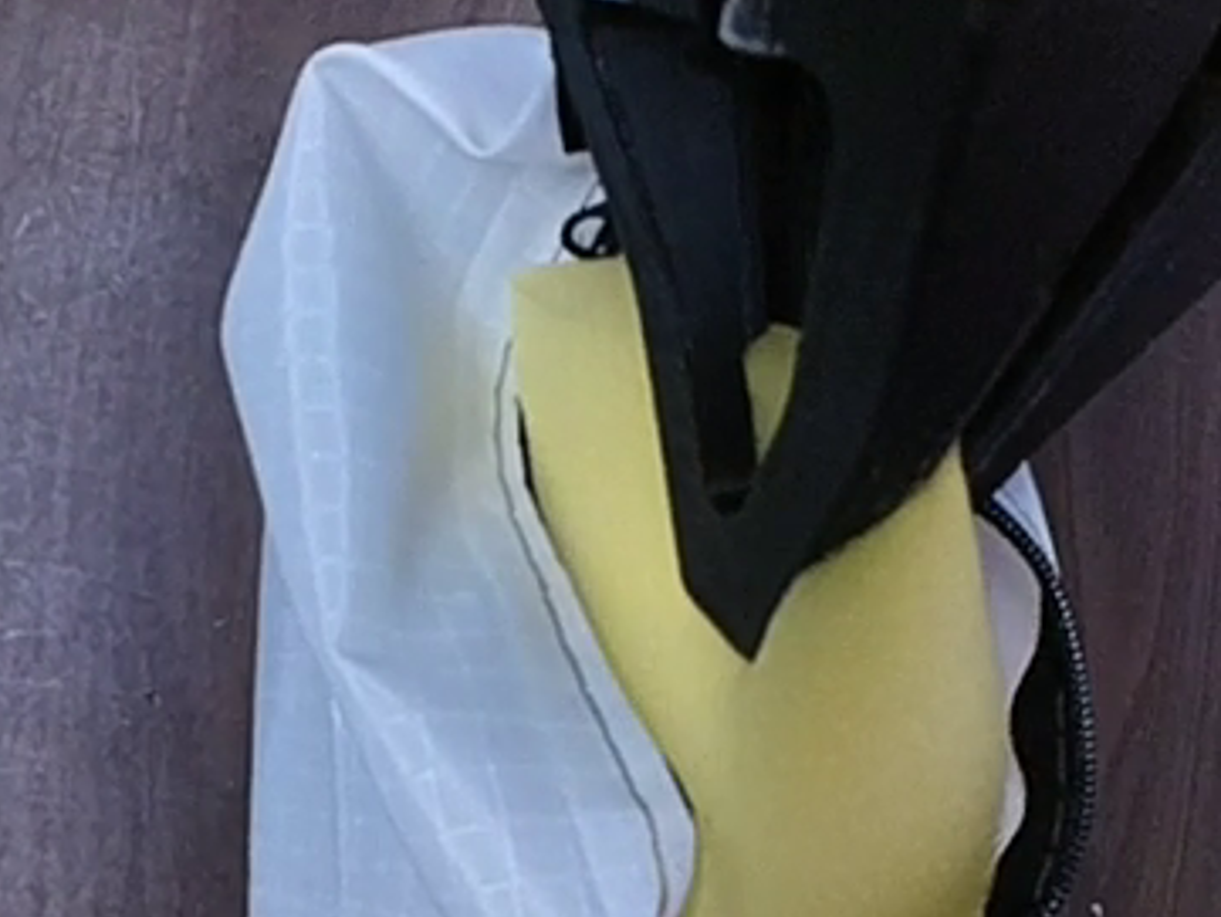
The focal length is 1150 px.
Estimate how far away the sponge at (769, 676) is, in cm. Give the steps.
Physical size ~ 3.4 cm
Opposite edges: (634, 705), (992, 630)
Size in the image = sqrt((992 - 634)**2 + (705 - 630)**2) = 366 px
Depth = focal length * physical size / size in the image = 1150 * 3.4 / 366 = 10.7 cm
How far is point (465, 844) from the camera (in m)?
0.100
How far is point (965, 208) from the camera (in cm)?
6.3
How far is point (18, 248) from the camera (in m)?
0.194
